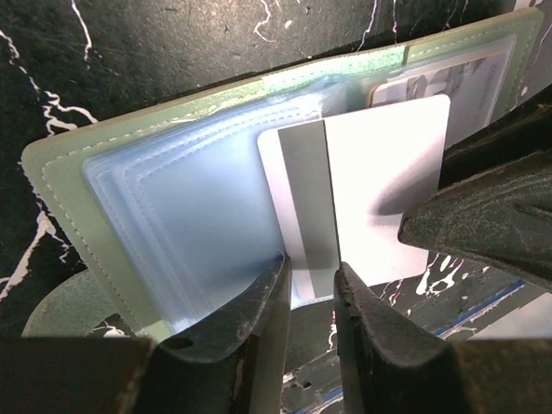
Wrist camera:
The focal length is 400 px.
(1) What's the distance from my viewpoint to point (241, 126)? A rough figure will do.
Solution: Its depth is about 11 centimetres.
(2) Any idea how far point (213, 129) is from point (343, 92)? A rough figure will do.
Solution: 4 centimetres
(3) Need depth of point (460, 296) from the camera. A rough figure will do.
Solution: Somewhere near 29 centimetres.
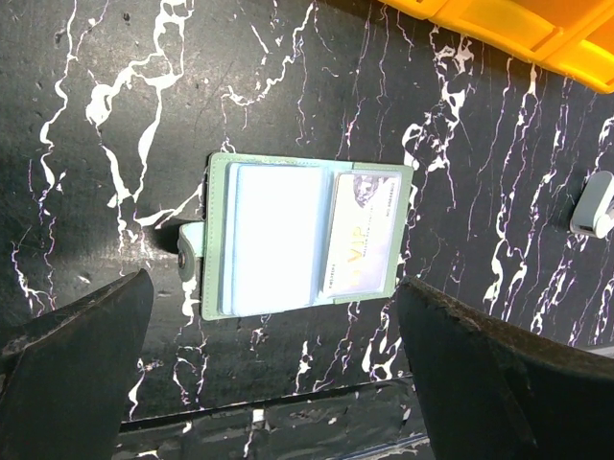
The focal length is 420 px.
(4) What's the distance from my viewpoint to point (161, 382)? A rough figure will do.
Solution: Its depth is about 25 centimetres.
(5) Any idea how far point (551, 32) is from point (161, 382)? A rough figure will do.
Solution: 36 centimetres
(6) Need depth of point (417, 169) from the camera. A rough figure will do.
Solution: Somewhere near 33 centimetres.
